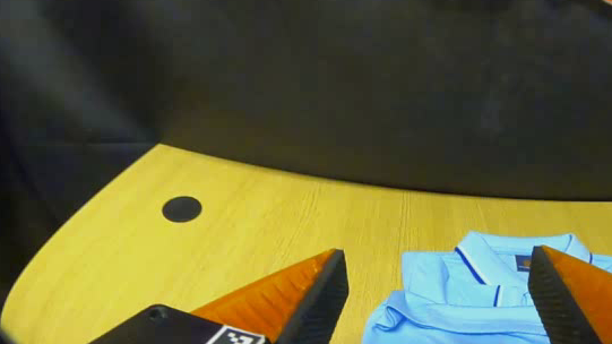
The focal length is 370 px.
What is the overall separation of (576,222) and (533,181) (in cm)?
9.1

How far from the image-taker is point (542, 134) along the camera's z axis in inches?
14.47

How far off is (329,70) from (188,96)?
0.692ft

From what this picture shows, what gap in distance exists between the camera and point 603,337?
0.210 ft

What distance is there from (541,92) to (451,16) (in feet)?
0.483

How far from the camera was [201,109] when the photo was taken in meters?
0.484

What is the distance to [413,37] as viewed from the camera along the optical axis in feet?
1.118

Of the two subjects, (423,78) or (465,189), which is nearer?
(423,78)

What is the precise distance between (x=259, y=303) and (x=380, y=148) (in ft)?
1.176

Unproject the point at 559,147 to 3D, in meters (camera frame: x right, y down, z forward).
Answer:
(0.314, -0.025, 0.372)

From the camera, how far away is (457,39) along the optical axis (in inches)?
12.86

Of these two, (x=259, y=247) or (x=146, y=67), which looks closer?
(x=259, y=247)

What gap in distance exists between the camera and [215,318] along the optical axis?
0.105m

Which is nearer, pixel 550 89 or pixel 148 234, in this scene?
pixel 550 89

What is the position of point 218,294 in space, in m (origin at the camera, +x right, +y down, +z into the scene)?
(-0.095, 0.136, 0.335)

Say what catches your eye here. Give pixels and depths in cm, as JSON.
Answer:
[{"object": "wooden table", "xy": [264, 225], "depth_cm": 42.0}]

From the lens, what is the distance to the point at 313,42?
377 millimetres

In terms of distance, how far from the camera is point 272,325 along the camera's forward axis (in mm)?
102
